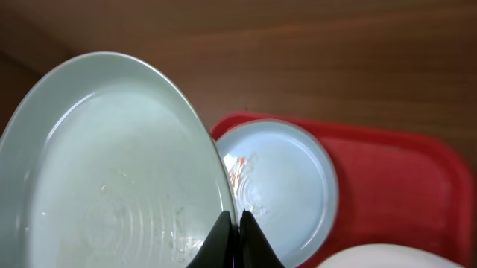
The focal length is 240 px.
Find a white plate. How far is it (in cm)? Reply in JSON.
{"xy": [277, 162], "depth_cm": 31.7}
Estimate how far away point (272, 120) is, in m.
0.33
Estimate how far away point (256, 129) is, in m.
0.34
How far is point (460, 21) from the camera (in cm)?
29.0
